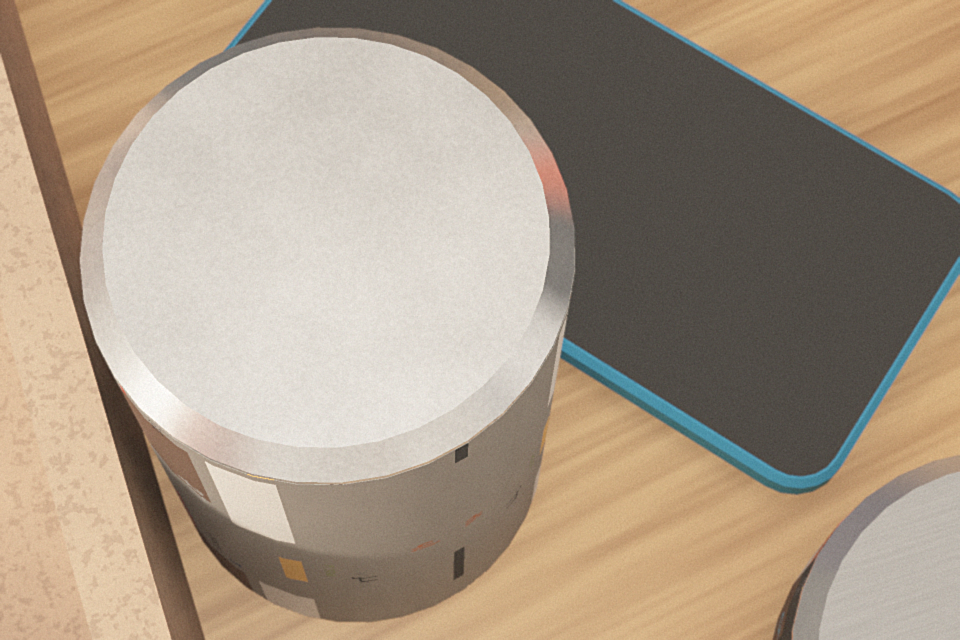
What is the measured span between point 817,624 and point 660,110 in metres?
0.12

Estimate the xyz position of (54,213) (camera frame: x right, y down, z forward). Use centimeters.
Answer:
(-7.6, -1.9, 32.1)

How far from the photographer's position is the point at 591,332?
37.0 centimetres

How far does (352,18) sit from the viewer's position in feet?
1.29

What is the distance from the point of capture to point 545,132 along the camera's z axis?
386 millimetres

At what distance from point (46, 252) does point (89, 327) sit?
0.065 feet

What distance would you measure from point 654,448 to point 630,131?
69mm

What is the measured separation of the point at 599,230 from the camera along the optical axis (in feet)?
1.24

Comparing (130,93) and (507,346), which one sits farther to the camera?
(130,93)

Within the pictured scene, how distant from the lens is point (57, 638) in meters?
0.35

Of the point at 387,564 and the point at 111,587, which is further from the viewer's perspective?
the point at 387,564

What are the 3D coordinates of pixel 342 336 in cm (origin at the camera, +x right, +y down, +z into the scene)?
(-2.0, 0.2, 26.0)

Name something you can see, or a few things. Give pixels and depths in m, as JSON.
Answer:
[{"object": "can", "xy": [337, 313], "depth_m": 0.261}]

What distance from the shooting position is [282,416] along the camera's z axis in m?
0.26

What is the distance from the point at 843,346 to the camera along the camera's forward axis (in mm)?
369

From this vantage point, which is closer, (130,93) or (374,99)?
(374,99)

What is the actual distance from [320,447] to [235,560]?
0.271ft

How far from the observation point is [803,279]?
0.38 metres
